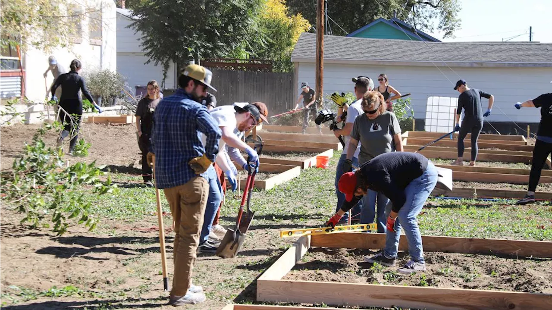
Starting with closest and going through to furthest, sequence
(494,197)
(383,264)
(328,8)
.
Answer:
(383,264)
(494,197)
(328,8)

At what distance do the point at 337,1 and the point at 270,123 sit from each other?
22.1 metres

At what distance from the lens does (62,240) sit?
6801mm

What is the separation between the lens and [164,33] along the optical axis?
30922mm

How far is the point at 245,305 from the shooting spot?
15.2 ft

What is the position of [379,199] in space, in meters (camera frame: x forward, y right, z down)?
(6.64, 1.12, 0.49)

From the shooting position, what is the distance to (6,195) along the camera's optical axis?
695 centimetres

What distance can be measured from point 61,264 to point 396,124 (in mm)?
3674

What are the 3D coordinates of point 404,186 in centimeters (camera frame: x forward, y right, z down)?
(562, 118, 29)

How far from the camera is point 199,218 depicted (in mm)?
4785

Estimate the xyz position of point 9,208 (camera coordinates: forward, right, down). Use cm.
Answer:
(764, -334, 67)

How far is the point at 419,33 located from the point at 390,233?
2956 centimetres

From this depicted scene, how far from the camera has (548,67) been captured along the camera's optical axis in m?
23.6

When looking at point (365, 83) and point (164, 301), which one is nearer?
point (164, 301)

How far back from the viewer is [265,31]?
35188mm

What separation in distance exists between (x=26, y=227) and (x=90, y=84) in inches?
614

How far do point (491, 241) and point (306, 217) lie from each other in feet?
8.53

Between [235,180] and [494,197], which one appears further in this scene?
[494,197]

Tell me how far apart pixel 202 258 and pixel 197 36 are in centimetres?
2592

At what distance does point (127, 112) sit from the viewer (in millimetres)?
21422

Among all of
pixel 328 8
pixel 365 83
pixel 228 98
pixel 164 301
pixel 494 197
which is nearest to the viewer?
pixel 164 301

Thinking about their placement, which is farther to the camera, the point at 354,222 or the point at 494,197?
the point at 494,197

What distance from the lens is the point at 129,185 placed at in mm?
10297
